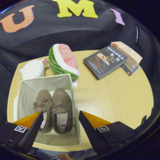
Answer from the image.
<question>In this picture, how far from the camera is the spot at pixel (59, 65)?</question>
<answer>32.3 cm</answer>
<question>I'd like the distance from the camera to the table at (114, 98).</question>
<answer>36.6 cm</answer>
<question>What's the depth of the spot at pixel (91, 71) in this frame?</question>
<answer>46.0 cm</answer>
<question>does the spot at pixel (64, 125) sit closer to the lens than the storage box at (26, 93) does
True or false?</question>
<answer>false</answer>
